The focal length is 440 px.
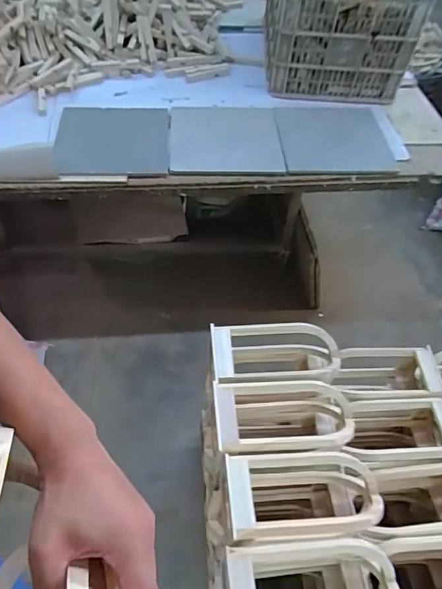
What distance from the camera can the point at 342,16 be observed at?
114.2cm

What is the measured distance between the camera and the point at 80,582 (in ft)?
1.008

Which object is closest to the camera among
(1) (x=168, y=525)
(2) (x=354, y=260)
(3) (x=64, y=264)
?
(1) (x=168, y=525)

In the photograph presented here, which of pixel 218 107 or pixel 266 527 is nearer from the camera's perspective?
pixel 266 527

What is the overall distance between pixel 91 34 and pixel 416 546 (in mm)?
1570

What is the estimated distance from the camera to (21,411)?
0.351 metres

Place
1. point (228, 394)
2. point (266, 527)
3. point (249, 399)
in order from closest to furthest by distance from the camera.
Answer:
point (266, 527), point (228, 394), point (249, 399)

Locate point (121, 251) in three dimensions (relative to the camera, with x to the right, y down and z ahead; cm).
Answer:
(-38.5, -16.2, 168.1)

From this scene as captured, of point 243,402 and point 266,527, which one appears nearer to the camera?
point 266,527

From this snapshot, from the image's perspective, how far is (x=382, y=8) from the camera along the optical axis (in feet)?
3.730

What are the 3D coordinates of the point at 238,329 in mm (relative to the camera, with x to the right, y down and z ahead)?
(33, 69, 844)

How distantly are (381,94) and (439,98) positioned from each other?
1170mm

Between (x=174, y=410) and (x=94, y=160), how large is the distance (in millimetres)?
851

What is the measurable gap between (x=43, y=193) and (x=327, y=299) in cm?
118.1

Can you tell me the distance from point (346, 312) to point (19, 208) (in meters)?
1.313

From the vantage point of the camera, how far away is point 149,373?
150.7 centimetres

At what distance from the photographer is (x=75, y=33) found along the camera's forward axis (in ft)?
4.525

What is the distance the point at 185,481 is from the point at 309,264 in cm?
80.6

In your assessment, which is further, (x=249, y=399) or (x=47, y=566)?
(x=249, y=399)

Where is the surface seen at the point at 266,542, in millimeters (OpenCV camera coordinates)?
(66, 360, 630)

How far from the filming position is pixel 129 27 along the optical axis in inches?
54.63

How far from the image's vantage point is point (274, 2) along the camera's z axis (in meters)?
1.239

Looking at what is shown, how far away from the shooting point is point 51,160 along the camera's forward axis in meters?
1.043
